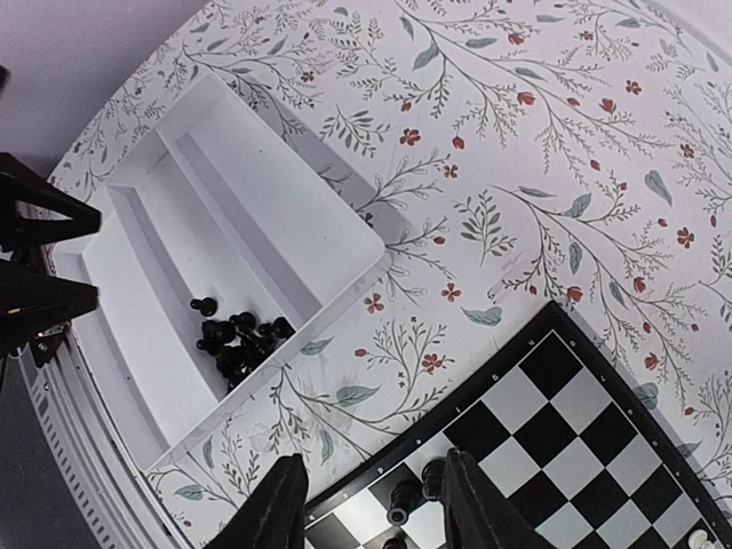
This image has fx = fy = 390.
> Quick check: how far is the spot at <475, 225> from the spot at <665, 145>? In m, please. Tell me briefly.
The spot at <475, 225> and the spot at <665, 145> are 0.186 m apart.
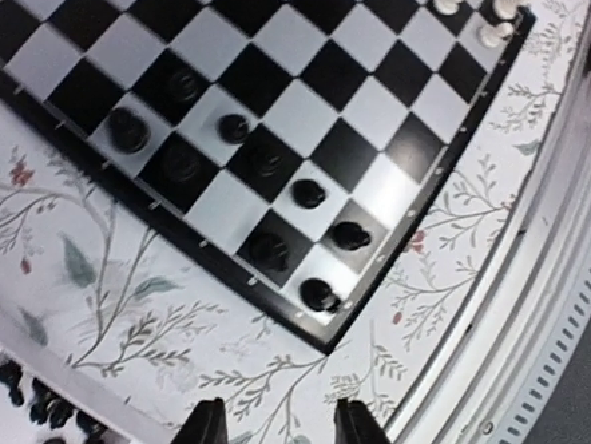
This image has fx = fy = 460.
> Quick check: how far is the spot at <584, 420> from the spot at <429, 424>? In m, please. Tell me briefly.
The spot at <584, 420> and the spot at <429, 424> are 0.177 m apart.
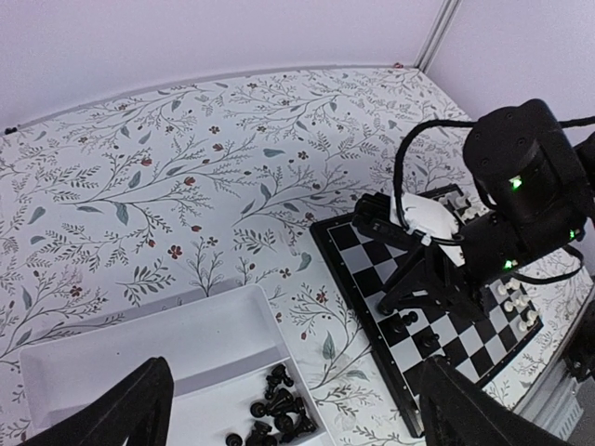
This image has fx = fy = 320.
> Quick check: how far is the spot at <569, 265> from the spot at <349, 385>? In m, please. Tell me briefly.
The spot at <569, 265> and the spot at <349, 385> are 0.538 m apart.
